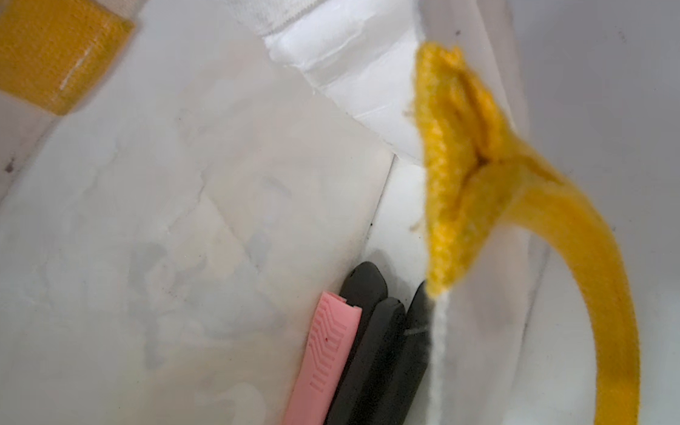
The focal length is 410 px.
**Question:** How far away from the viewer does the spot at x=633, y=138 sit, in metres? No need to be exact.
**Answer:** Measured from the camera, the spot at x=633, y=138 is 0.25 metres away.

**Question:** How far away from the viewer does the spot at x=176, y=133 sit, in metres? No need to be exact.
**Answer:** Measured from the camera, the spot at x=176, y=133 is 0.18 metres away.

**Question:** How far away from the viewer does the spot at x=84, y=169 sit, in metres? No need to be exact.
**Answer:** Measured from the camera, the spot at x=84, y=169 is 0.16 metres away.

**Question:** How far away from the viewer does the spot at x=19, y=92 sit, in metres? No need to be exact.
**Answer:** Measured from the camera, the spot at x=19, y=92 is 0.14 metres away.

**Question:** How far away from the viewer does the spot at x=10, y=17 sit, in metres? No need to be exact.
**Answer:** Measured from the camera, the spot at x=10, y=17 is 0.13 metres away.

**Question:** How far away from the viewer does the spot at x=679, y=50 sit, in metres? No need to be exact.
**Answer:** Measured from the camera, the spot at x=679, y=50 is 0.26 metres away.

